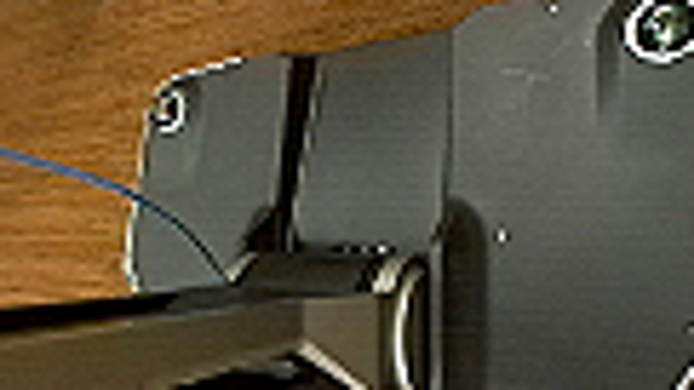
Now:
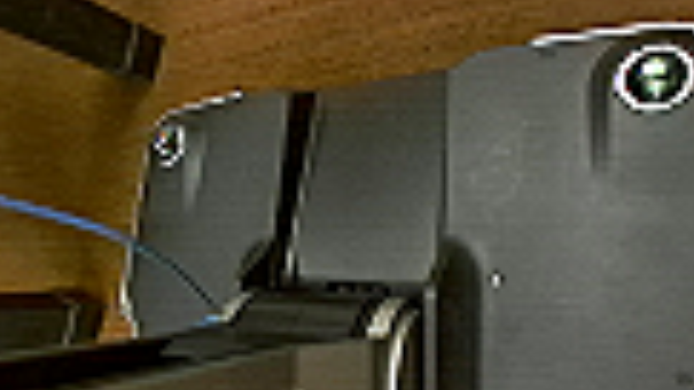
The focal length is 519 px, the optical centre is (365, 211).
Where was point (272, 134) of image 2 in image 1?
[273, 98]
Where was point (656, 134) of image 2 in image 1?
[666, 85]
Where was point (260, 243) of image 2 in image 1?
[265, 208]
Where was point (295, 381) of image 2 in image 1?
[301, 330]
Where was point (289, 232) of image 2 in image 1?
[292, 198]
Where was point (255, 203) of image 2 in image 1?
[257, 168]
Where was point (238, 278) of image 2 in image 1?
[243, 240]
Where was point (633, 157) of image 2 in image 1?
[642, 109]
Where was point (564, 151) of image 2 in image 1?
[572, 105]
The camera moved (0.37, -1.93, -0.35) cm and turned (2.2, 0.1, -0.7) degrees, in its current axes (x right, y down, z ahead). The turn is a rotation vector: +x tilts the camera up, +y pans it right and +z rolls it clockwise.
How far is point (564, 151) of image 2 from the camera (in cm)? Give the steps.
In image 1: (572, 105)
Lens distortion: small
Corrected for the turn = (572, 105) rotated by (-2.2, -0.1, 0.7) degrees = (571, 128)
Disparity in y = 128 - 151 = -23 px
Pixels from centre = 128 - 211 = -83 px
Depth = (focal length · move down - pixels from centre · move ahead) / disparity = (519 · (-1.93) - (-83) · (-0.35)) / (-23) = (-1001.67 - 29.05) / (-23) = -1030.72 / (-23) = 44.8 cm
